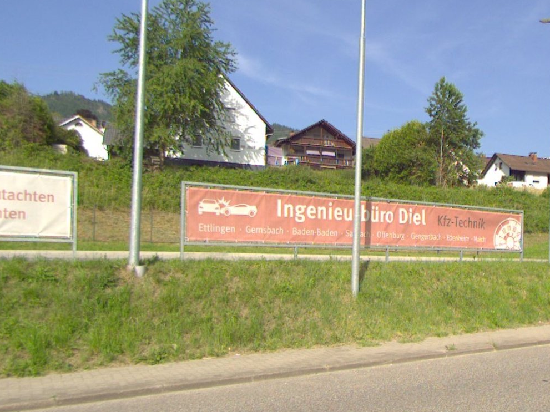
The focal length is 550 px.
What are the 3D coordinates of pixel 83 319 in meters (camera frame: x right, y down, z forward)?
(-2.43, 1.42, 7.46)

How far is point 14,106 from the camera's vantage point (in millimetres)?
47080

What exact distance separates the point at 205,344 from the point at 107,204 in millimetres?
33849

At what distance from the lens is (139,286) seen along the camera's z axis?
8.16 m

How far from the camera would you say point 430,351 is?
24.5ft

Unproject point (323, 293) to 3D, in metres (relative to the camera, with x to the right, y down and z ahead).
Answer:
(0.82, 1.39, 8.96)

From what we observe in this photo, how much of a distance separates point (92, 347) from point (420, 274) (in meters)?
6.19

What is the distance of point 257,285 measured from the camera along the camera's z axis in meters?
8.75

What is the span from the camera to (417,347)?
25.1ft

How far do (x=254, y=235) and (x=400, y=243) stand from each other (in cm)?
330

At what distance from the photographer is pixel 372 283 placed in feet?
31.7

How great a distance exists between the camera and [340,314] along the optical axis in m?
8.76

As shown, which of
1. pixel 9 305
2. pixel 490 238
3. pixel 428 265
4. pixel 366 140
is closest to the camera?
pixel 9 305

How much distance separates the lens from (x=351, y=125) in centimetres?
938

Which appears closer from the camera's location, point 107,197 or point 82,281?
point 82,281

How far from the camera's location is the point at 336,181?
45.4m

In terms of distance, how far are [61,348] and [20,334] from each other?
19.0 inches

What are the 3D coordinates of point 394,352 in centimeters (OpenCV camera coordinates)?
(167, 198, 742)

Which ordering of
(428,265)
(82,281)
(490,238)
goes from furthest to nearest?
(490,238), (428,265), (82,281)

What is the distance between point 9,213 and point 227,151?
151ft

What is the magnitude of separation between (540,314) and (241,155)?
45.1 meters

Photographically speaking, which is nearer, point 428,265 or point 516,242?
point 428,265
